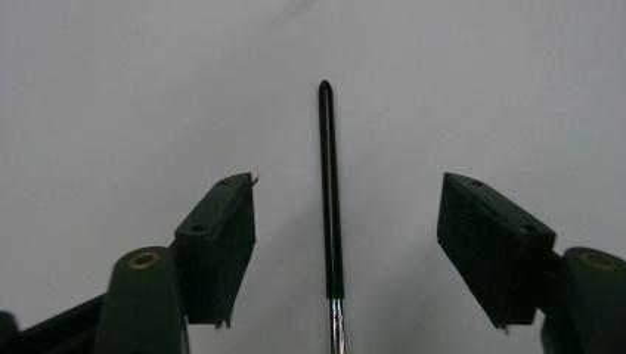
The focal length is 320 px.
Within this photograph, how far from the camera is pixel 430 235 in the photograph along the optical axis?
0.137 m

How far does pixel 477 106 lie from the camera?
15.1 cm

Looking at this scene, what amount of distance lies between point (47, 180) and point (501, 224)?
20.1cm

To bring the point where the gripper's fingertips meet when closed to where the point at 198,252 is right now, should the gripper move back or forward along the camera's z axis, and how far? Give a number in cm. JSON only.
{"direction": "back", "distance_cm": 4.6}

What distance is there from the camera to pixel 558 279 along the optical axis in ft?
0.203

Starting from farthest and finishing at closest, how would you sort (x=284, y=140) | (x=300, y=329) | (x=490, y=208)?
(x=284, y=140) > (x=300, y=329) > (x=490, y=208)

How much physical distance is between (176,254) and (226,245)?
1.1 cm

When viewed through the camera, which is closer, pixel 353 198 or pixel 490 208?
pixel 490 208

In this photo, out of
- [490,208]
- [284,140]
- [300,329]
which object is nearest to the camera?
[490,208]

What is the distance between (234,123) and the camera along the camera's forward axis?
0.530ft

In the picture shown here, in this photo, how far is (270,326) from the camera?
0.134 metres

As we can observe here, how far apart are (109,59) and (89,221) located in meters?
0.093

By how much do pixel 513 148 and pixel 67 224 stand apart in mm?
214

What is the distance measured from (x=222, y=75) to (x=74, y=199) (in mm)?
97

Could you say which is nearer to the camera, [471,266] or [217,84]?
[471,266]

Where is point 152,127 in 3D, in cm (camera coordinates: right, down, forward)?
(-8.4, -2.6, 16.6)

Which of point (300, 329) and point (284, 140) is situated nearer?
point (300, 329)

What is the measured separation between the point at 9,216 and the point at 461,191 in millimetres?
207

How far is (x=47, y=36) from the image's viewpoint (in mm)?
190

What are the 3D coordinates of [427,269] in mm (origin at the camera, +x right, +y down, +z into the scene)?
(48, 39, 134)

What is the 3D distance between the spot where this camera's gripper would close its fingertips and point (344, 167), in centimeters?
3.8

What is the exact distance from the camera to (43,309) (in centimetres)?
14.5

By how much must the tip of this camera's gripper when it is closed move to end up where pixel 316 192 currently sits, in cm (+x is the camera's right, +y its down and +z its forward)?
(-0.8, 0.0, 3.4)

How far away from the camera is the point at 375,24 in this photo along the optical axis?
0.169 meters

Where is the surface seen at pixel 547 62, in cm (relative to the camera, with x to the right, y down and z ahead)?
(11.3, -5.5, 15.3)

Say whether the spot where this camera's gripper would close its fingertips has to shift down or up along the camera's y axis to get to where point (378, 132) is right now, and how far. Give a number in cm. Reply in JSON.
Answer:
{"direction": "up", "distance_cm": 2.9}

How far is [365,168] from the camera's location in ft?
0.487
